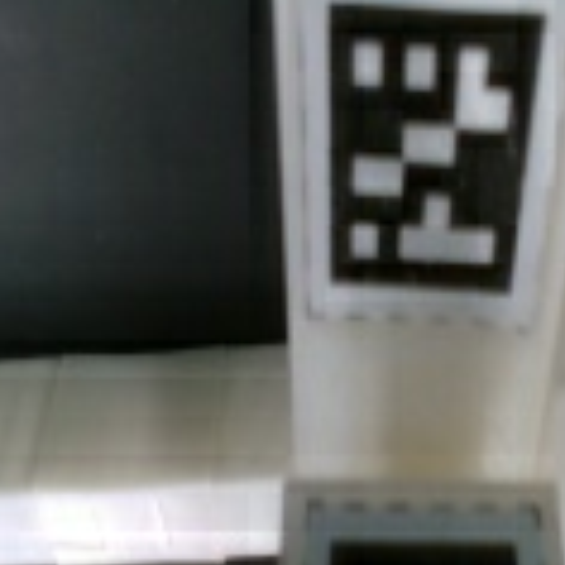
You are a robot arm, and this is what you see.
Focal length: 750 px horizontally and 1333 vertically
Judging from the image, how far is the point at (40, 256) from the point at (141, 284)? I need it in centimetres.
2.8 centimetres
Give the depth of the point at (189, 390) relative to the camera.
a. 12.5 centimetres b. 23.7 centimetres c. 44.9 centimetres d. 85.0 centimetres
b.
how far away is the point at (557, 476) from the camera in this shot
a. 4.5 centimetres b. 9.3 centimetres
b.
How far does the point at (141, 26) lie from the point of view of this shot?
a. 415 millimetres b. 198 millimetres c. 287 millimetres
b.
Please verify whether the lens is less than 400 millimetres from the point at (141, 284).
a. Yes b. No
a.
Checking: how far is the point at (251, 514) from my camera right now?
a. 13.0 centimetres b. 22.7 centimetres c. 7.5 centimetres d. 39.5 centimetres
b.
